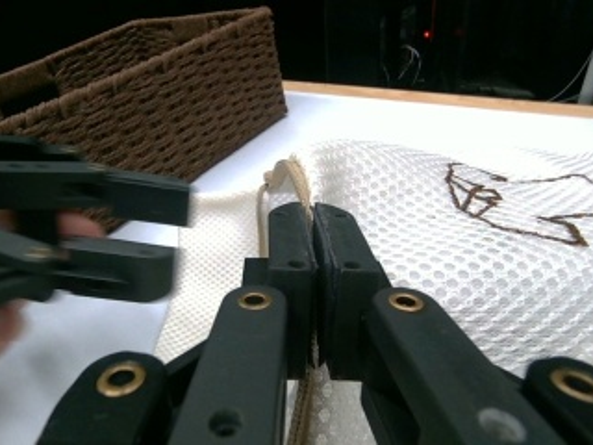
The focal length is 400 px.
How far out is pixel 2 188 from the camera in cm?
16.7

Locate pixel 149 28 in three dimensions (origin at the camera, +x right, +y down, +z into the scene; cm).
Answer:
(-21.3, -27.9, 56.5)

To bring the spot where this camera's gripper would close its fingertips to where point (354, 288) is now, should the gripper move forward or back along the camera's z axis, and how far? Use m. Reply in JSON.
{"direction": "back", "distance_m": 0.034}

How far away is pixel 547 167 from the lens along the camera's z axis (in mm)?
312

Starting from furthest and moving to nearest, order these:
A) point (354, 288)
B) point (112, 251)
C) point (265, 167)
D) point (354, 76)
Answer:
point (354, 76), point (265, 167), point (112, 251), point (354, 288)

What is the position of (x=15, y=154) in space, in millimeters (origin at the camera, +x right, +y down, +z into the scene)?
(-133, -32, 181)

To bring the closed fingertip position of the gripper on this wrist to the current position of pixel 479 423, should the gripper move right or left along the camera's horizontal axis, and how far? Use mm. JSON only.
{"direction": "right", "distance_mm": 19}

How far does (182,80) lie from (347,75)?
1.357m

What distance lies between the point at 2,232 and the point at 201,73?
0.940 feet

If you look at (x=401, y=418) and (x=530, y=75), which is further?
(x=530, y=75)

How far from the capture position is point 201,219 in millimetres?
282

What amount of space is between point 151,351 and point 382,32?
5.300 ft

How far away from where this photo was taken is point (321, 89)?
1.825ft

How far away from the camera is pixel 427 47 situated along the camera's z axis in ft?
5.875

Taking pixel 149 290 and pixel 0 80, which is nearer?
pixel 149 290

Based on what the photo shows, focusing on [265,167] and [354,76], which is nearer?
[265,167]

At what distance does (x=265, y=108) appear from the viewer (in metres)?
0.468

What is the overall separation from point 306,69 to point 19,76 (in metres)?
1.296

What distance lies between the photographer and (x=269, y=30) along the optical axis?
44.4 cm

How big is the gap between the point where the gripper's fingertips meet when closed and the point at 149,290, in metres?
0.070

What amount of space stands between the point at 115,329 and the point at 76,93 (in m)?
0.182

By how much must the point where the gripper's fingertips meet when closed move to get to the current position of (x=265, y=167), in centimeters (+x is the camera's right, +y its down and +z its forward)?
(-3.3, -6.2, 29.4)

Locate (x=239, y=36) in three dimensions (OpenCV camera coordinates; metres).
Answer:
(-0.059, -0.192, 0.411)

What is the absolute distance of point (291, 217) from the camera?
4.31 inches

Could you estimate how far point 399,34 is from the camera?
1.765m

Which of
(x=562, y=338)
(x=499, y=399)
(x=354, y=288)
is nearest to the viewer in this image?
(x=499, y=399)

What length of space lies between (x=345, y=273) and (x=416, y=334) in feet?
0.060
